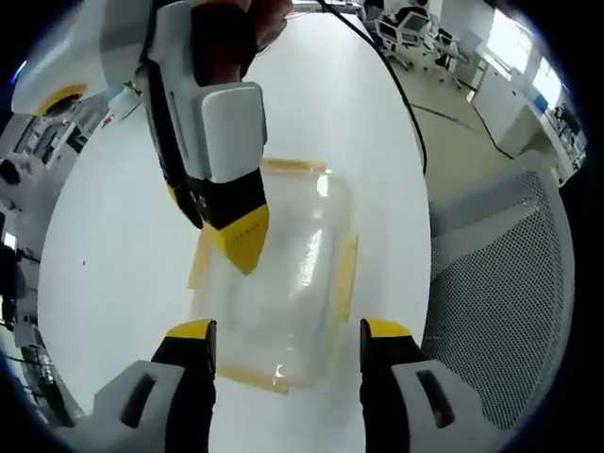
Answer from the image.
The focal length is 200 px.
- What's the z-distance of point (131, 236) from the camera?
- 9 in
- What's the range from the camera to point (360, 199)?
- 9 in
- How far does point (268, 102) lie from the point of view of this shot?
- 12 in
- Which is closer: point (380, 172), point (309, 100)?
- point (380, 172)
- So how far away from us is point (209, 82) in this picture?
- 2 in
- Guess how far point (280, 291) is from the lens.
- 8 in
- how far between point (280, 291) and point (309, 100)
- 12 in
